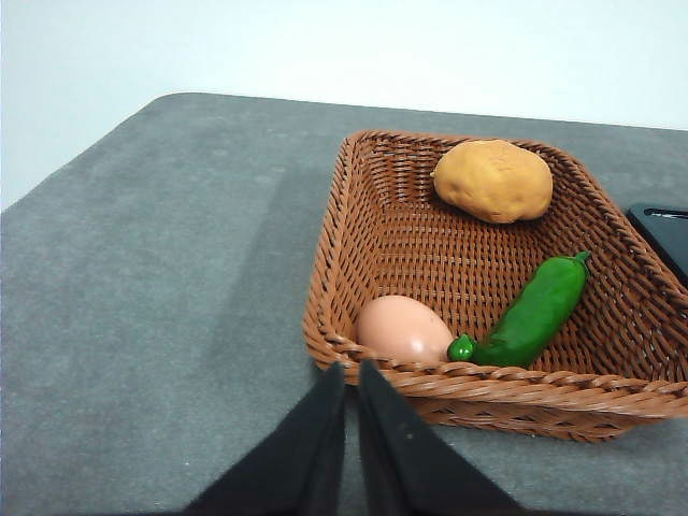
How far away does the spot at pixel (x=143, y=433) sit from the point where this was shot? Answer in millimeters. about 235 millimeters
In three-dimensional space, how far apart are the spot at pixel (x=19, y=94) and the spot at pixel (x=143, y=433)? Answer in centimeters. about 68.0 centimeters
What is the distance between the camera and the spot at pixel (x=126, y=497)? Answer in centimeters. about 20.9 centimeters
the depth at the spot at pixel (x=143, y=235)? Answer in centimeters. about 38.0 centimeters
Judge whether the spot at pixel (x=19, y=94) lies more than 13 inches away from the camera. yes
